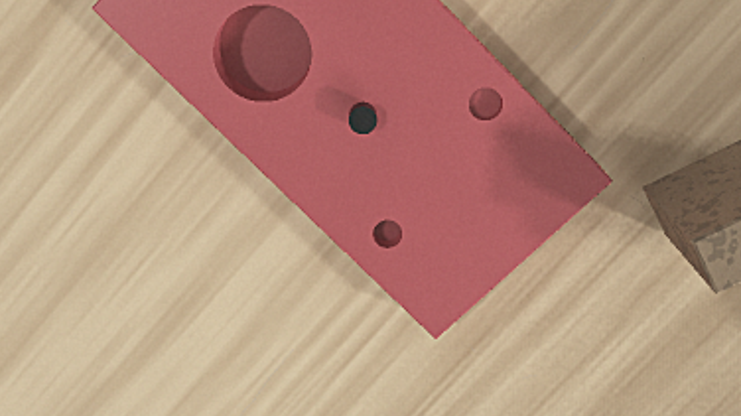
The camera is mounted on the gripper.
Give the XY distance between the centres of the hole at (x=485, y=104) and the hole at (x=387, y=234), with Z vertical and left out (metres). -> 0.048
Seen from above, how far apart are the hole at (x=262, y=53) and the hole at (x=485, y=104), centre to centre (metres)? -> 0.065
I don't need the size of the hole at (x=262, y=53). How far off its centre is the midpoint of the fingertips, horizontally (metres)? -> 0.031
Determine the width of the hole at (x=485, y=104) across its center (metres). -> 0.010
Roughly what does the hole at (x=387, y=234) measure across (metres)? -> 0.009
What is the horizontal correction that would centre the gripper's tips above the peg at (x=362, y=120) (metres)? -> 0.004
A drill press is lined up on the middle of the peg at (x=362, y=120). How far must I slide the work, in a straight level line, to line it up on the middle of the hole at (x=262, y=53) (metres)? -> 0.033
